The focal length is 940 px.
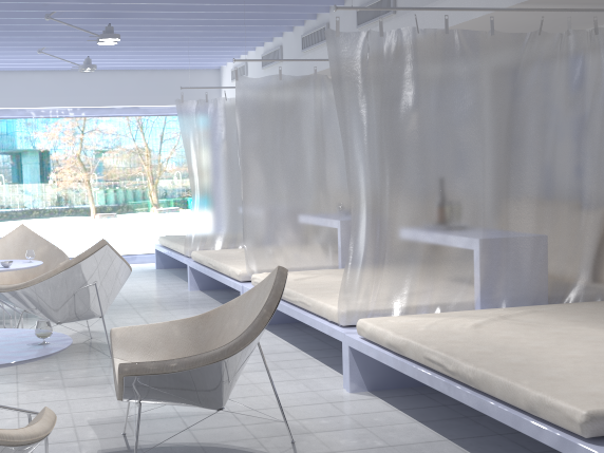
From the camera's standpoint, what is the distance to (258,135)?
6.95 meters

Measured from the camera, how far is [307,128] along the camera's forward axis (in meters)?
7.09

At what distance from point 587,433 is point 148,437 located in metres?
1.96

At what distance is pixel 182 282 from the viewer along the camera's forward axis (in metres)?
9.78

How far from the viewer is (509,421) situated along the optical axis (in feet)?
10.9

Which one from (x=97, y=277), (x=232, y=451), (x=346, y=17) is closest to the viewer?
(x=232, y=451)

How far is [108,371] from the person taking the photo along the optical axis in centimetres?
548

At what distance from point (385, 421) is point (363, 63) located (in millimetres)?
1793

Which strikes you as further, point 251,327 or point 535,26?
point 535,26

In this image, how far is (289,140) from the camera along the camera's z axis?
7.06 metres

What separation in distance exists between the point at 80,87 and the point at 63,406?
24.3ft

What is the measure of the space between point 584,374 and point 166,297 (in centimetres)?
572

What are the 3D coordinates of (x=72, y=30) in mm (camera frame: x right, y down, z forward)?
(-2061, -1764, 8286)

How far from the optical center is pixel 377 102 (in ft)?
16.0

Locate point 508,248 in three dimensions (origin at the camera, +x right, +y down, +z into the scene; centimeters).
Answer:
(112, 12, 520)

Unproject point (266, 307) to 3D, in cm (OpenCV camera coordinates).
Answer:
(-14, 32, 371)

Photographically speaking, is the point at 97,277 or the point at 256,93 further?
the point at 256,93

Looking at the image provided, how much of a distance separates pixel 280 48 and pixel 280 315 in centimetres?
330

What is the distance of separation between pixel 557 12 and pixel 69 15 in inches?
158

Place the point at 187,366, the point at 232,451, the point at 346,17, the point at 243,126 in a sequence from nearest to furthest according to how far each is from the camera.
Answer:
the point at 187,366, the point at 232,451, the point at 243,126, the point at 346,17

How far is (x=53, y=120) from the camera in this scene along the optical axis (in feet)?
42.8

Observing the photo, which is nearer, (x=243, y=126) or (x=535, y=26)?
(x=535, y=26)

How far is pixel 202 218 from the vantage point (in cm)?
908
